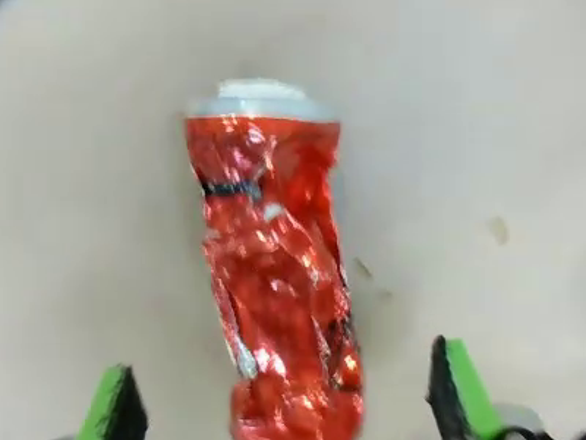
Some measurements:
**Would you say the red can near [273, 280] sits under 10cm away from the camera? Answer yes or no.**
No

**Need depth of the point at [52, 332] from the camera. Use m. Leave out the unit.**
0.212

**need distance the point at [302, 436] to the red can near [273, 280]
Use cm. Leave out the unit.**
5.5

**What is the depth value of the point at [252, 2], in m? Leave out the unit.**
0.190

